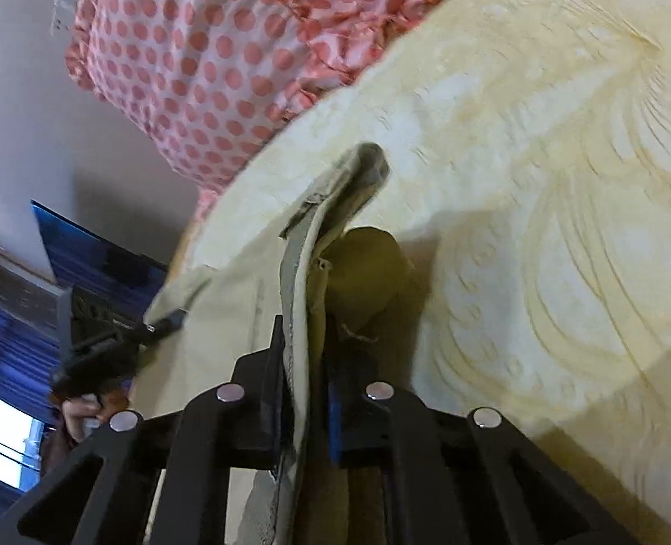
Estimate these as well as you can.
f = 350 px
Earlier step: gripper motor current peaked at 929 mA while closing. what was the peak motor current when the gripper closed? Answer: 929 mA
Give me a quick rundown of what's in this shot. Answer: A black gripper is pinching a beige piece of fabric on a cream patterned bed, with a pink polka-dot pillow behind and a hand holding another black device at the left.
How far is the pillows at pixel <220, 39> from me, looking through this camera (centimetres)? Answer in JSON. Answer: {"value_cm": 33.6}
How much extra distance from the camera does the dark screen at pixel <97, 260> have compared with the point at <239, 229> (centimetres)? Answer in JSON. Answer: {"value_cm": 62.1}
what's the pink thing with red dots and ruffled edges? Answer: a pillow
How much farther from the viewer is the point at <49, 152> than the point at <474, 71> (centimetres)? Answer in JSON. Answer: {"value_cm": 60.6}
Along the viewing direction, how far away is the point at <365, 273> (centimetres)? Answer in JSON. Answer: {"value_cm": 12.3}
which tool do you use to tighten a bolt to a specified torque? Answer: a torque wrench
